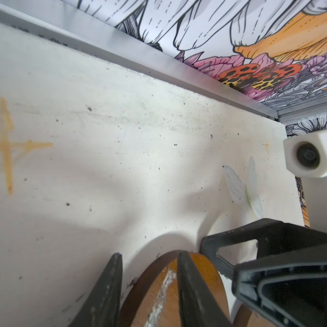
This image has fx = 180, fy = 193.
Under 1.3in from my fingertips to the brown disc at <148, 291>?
yes
